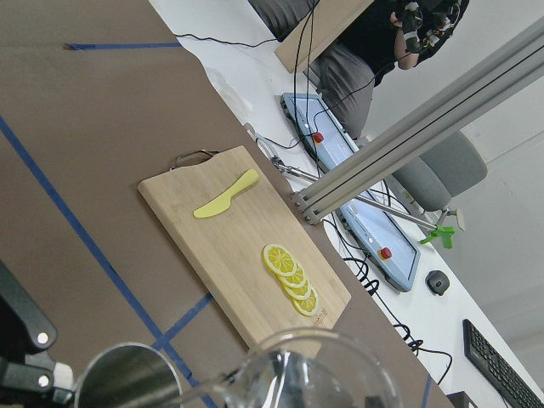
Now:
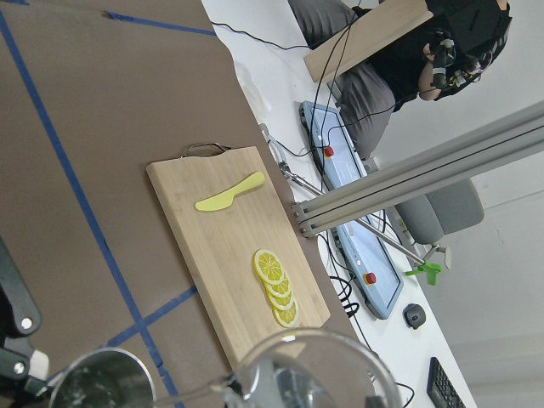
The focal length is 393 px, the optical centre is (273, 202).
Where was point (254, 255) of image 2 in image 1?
[263, 251]
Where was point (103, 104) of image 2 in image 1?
[82, 134]
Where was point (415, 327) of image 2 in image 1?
[440, 293]
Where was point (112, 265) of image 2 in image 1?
[122, 288]
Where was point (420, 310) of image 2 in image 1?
[442, 276]
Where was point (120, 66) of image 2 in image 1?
[91, 94]
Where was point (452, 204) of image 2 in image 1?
[453, 165]
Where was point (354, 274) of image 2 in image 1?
[368, 253]
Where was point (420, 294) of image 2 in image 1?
[439, 260]
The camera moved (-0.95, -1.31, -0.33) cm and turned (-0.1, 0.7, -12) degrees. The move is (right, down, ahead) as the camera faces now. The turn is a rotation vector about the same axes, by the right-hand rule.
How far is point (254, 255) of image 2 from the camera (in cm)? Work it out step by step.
In image 1: (263, 251)
Lens distortion: small
Corrected for the turn = (263, 251) rotated by (0.1, -0.7, 12) degrees = (248, 247)
Parallax in y = 247 - 255 = -8 px, too small to triangulate
Estimated depth: about 59.2 cm
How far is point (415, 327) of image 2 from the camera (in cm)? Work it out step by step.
In image 1: (440, 293)
Lens distortion: small
Corrected for the turn = (440, 293) rotated by (0.1, -0.7, 12) degrees = (412, 324)
Parallax in x = 412 - 415 = -3 px, too small to triangulate
Estimated depth: about 120.9 cm
